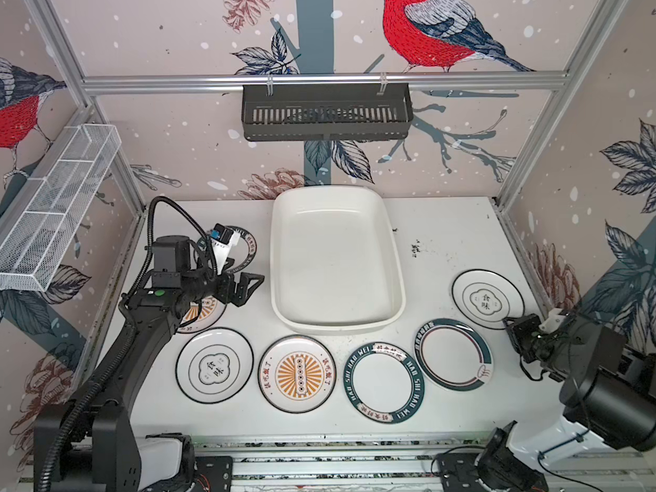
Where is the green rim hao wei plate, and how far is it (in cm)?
(384, 381), 86.4 cm
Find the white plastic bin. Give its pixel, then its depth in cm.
(336, 269), 105.8 cm
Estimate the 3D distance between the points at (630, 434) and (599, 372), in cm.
7.1
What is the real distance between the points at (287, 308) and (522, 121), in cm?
82.1
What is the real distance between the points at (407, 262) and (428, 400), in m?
0.374
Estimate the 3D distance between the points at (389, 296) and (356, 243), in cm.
19.9
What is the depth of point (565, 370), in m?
0.636
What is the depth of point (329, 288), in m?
1.020
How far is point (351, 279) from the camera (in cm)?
103.5
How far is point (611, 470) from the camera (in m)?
0.761
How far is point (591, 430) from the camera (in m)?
0.489
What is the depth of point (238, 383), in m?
0.861
